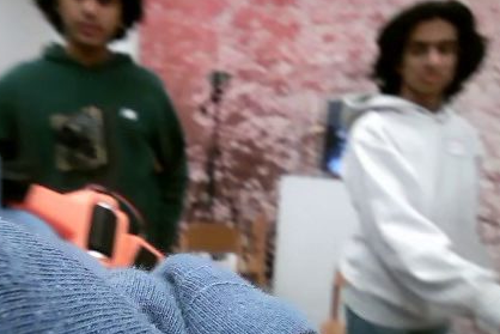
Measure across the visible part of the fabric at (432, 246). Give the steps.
True size ~ 50.9 cm
Edges: (432, 113), (432, 325)
Apparent size = 325 - 113 = 212 px
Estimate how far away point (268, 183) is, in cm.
289.4
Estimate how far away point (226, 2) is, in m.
2.950
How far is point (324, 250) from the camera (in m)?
2.250
